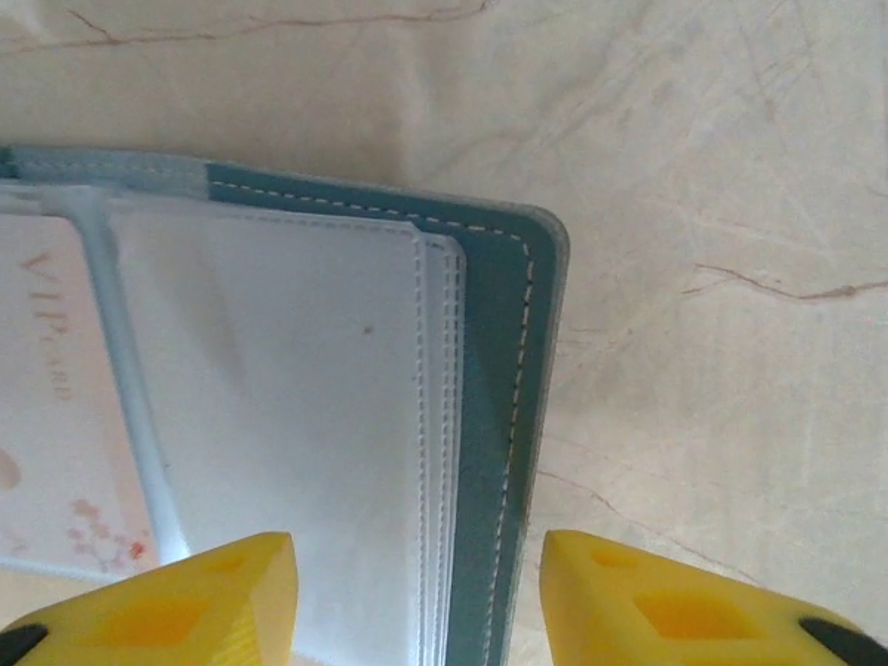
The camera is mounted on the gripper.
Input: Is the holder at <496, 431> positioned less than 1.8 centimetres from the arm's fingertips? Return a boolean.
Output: False
